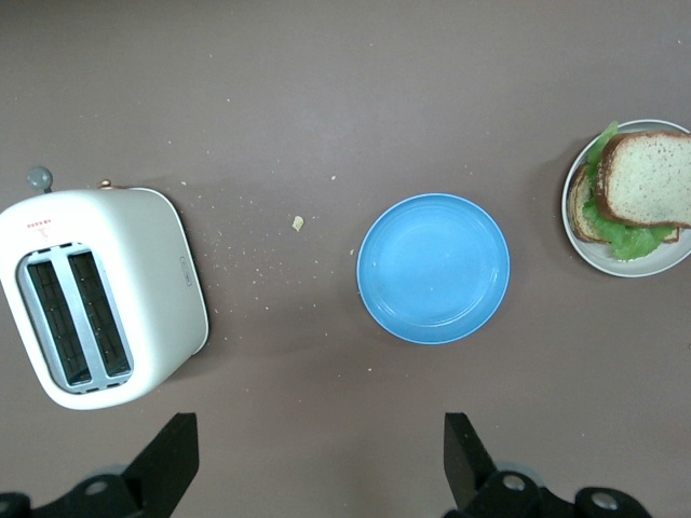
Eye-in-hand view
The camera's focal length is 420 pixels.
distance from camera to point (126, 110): 0.531m
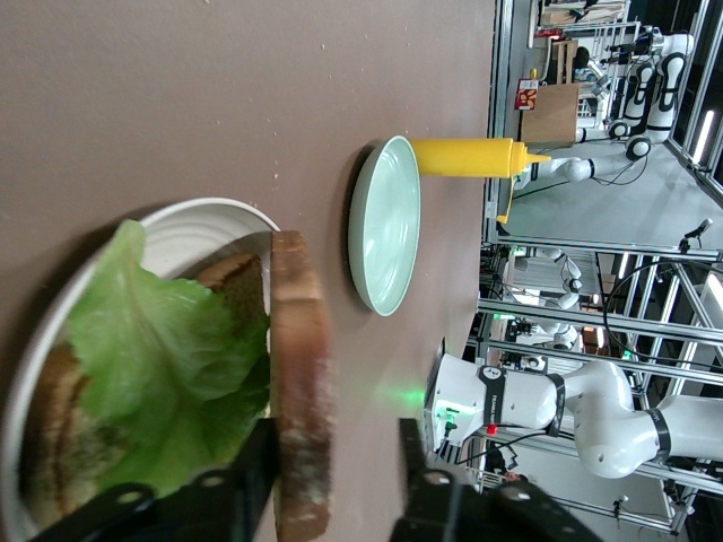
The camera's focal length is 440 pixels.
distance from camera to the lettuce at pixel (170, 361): 0.185m
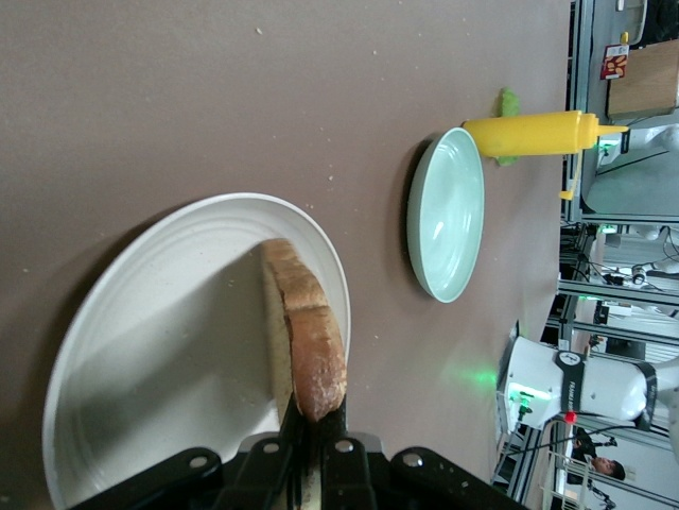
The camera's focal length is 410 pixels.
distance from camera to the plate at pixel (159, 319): 0.207m
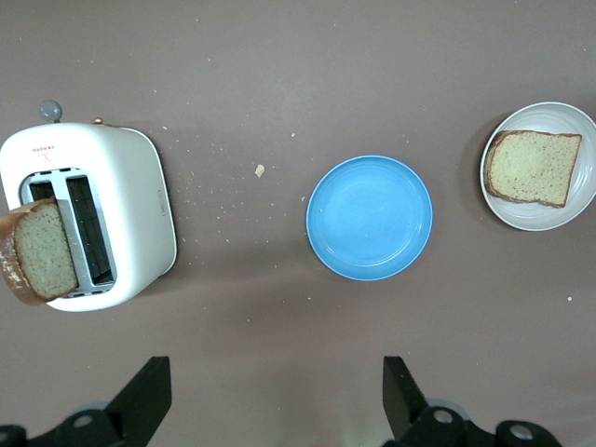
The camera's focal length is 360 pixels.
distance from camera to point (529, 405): 0.659m
